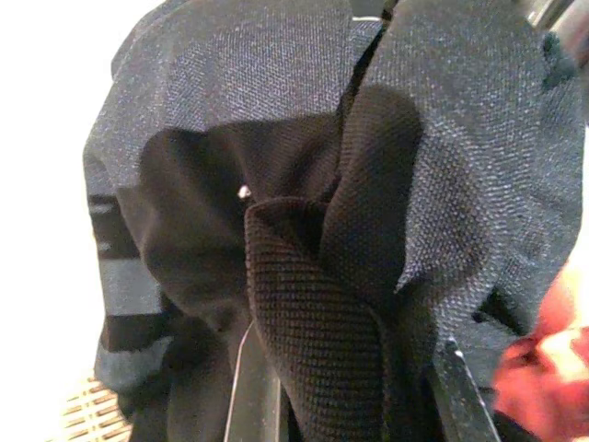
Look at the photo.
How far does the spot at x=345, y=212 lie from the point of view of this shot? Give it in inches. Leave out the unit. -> 3.0
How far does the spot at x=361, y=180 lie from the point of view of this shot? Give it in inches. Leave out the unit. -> 3.0
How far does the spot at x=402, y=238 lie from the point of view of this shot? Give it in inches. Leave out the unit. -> 3.1
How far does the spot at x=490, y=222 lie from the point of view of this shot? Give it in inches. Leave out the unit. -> 2.9
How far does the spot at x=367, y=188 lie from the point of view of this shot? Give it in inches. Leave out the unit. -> 3.0
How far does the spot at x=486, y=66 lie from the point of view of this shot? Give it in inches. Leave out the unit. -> 3.1
